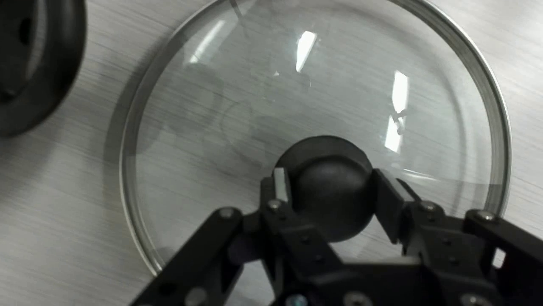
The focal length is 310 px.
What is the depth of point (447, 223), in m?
0.118
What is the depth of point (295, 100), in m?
0.209
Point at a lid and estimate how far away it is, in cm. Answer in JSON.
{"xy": [278, 71], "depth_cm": 20.6}
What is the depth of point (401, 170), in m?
0.217
